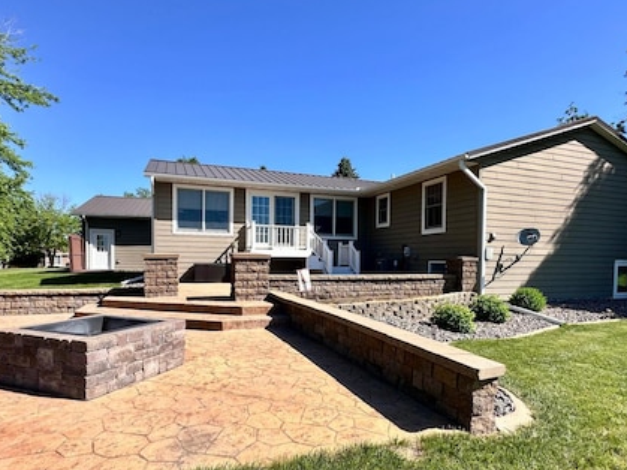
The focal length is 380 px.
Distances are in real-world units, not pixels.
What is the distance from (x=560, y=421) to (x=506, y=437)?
0.69m

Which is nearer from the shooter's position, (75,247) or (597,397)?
(597,397)

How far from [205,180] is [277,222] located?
2627 mm

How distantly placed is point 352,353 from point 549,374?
2269 mm

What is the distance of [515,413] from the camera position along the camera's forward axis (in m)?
3.02

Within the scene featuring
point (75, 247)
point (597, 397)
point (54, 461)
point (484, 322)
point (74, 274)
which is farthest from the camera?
point (75, 247)

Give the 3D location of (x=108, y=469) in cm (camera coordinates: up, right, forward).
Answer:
(-146, -127, 225)

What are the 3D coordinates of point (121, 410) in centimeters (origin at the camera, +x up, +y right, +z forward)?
(-152, -163, 314)

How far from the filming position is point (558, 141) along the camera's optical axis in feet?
32.8

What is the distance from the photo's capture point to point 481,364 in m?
2.71

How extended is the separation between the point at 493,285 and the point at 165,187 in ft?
31.1

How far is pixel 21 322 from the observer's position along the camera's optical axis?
713cm

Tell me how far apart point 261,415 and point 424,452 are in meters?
1.35

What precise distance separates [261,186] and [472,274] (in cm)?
693

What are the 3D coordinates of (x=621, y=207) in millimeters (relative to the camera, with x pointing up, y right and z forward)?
(717, 8744, 10494)

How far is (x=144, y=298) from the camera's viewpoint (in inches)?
298

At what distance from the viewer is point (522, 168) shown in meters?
9.57

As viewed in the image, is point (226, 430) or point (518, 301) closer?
point (226, 430)

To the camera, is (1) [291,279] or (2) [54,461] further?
(1) [291,279]

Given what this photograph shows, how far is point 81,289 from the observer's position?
8.51m

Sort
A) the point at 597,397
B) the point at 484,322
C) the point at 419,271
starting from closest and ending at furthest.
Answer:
1. the point at 597,397
2. the point at 484,322
3. the point at 419,271

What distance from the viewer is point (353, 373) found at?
4123mm

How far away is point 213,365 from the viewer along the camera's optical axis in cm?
440
